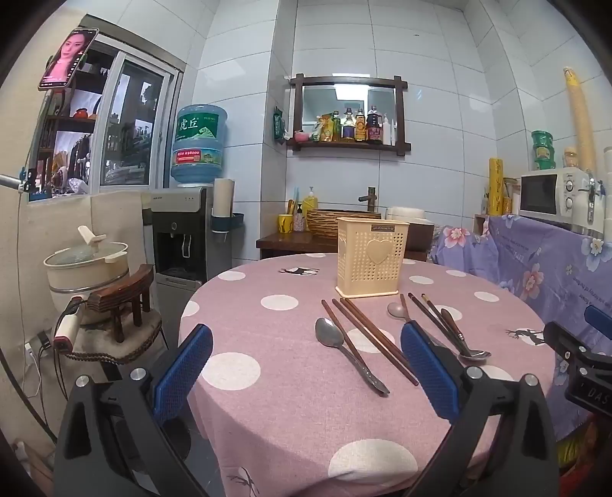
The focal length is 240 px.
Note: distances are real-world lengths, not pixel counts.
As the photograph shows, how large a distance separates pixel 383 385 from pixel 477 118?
1785 mm

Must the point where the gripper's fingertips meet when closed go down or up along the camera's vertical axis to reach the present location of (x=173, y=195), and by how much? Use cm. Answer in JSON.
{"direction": "up", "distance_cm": 30.4}

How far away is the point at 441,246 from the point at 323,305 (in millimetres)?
782

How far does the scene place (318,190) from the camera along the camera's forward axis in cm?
144.1

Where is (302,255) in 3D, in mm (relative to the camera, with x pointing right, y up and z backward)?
(-16, 6, -808)

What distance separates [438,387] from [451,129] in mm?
1678

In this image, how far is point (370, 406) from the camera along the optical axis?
19.1cm

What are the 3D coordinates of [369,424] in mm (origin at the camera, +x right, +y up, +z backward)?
(57, -153, -168)

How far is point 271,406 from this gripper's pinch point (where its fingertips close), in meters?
0.13

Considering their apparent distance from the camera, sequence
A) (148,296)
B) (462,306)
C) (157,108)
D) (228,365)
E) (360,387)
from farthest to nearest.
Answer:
(157,108) > (148,296) > (462,306) > (228,365) > (360,387)

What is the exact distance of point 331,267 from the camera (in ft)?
2.22

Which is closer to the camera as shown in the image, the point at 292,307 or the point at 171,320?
the point at 292,307

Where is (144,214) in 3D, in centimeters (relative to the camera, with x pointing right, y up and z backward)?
(-77.6, 20.4, -91.6)

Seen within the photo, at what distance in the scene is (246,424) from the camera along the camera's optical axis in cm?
16.4

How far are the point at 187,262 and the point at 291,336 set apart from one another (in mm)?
841

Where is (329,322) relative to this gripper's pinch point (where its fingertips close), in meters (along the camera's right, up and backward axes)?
(0.033, -0.059, -0.195)

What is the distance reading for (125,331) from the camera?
42.1cm

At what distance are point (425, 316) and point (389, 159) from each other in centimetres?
121.2

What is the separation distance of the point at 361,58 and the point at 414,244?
1.35 metres

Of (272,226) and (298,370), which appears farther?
(272,226)

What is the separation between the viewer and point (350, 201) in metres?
1.42

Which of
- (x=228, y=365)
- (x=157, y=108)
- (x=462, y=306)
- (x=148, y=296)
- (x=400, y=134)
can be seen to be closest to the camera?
(x=228, y=365)

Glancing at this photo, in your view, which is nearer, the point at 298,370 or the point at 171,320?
the point at 298,370

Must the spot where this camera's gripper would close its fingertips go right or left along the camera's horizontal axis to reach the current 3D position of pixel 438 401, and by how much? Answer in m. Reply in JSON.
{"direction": "right", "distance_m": 0.049}

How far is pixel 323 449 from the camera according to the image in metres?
0.14

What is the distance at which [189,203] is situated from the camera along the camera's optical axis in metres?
0.88

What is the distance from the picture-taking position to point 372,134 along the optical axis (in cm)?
118.8
